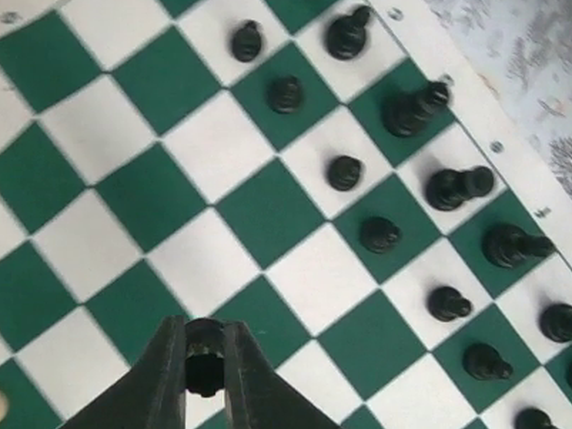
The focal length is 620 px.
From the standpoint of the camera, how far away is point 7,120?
0.26 metres

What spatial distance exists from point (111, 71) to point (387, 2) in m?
0.13

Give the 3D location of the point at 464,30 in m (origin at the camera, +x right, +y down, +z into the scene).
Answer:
(0.079, -0.082, 0.291)

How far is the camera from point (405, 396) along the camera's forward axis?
0.28m

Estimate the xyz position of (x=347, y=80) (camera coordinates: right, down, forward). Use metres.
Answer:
(0.026, -0.059, 0.281)

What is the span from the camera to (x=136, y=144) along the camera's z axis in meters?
0.27

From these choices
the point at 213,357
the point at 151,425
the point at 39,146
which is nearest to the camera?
the point at 151,425

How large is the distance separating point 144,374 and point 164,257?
0.17 metres

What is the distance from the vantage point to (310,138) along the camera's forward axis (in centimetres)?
27.7

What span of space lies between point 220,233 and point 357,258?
6.2 cm

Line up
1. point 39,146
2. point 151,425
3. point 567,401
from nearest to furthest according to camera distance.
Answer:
point 151,425, point 39,146, point 567,401

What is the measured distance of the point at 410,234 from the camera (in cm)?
28.1

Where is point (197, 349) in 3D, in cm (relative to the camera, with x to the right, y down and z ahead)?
(-1.9, 2.9, 12.7)

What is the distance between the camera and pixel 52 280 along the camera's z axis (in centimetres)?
25.7

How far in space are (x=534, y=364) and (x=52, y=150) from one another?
0.23 metres

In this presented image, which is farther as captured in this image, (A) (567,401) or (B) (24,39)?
(A) (567,401)

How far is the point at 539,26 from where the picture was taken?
29.6cm

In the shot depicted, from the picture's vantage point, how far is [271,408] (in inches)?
3.43

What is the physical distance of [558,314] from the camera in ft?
0.92

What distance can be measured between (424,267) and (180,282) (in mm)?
109

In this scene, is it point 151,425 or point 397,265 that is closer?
point 151,425

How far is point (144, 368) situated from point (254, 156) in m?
0.18

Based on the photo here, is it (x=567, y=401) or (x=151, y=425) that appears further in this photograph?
(x=567, y=401)
